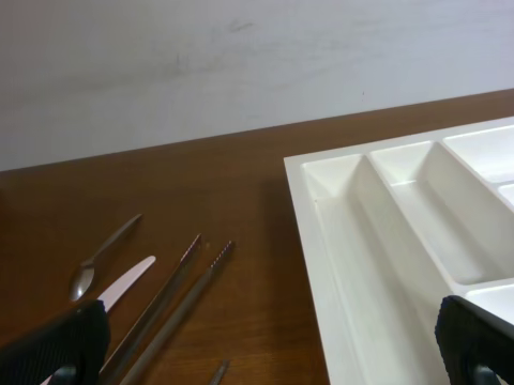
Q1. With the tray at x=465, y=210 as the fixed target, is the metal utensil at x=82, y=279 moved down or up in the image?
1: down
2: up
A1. 2

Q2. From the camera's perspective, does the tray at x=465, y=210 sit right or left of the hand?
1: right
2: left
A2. 1

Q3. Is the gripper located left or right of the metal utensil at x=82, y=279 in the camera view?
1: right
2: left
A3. 1

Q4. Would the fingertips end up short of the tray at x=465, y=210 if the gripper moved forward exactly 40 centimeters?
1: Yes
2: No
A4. 2

